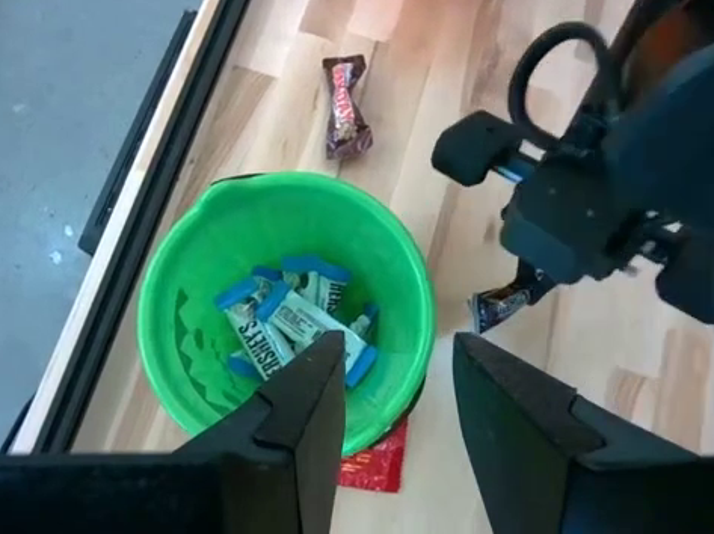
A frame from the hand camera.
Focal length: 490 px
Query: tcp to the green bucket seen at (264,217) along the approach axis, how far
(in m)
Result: Something like 0.218 m.
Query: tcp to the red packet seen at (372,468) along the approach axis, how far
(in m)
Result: Something like 0.208 m.
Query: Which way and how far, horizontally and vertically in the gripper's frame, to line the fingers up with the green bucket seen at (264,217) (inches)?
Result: Shift 2.8 in to the left and 1.0 in down.
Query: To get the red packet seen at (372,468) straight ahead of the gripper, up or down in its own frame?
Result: To aim directly at the red packet seen at (372,468), the end effector must shift, in its own frame, down.
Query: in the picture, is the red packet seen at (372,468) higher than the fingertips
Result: No.
